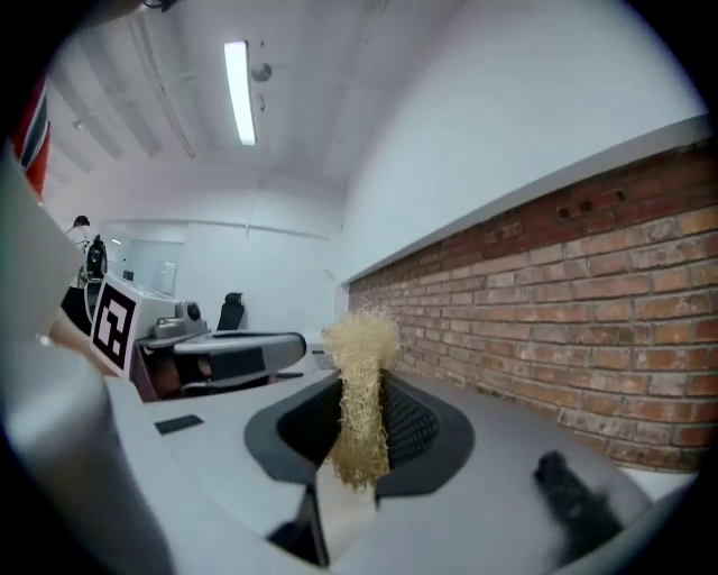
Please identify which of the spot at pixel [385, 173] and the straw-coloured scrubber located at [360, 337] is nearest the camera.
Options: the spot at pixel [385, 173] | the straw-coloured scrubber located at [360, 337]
the straw-coloured scrubber located at [360, 337]

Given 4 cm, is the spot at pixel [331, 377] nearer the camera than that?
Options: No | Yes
No

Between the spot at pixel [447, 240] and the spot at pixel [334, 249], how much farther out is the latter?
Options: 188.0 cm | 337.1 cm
188.0 cm

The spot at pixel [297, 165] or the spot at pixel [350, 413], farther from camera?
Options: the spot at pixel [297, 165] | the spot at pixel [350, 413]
the spot at pixel [297, 165]

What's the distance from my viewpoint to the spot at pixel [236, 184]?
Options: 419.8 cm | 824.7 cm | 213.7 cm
213.7 cm

